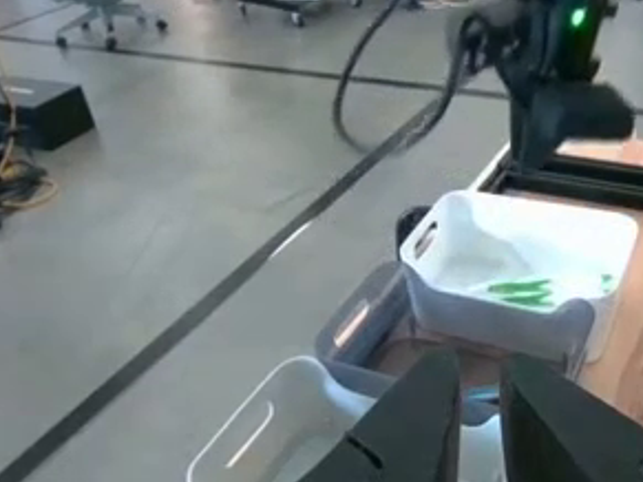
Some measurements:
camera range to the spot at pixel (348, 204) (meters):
2.40
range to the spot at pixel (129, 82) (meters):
3.65
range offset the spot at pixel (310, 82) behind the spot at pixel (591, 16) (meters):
2.85
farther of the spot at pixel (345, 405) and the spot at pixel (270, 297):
spot at pixel (270, 297)
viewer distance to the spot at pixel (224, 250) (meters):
2.30
